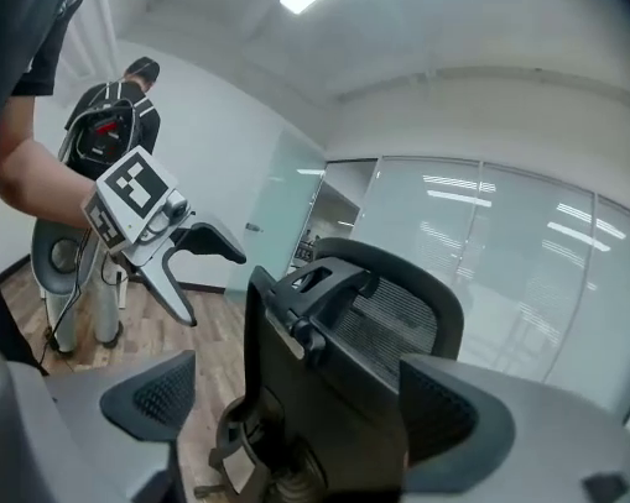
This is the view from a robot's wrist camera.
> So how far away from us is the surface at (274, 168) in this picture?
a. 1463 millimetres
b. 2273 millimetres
b
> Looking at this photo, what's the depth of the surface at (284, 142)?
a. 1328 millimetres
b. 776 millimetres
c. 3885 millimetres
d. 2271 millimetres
d
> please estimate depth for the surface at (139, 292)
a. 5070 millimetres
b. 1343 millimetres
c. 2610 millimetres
b
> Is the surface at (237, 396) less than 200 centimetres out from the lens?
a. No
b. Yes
b
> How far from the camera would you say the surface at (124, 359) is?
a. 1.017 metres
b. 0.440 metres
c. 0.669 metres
c
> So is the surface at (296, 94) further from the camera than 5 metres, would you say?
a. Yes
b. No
b
